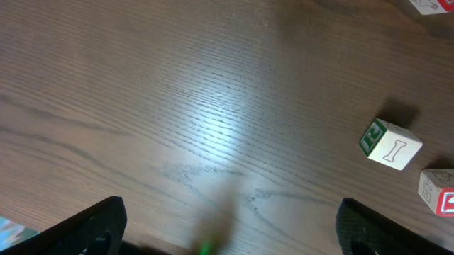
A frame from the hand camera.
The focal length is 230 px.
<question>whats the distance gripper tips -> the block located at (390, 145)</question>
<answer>about 0.17 meters</answer>
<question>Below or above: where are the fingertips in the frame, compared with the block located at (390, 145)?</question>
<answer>below</answer>
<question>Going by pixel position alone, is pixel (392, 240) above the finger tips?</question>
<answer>no</answer>
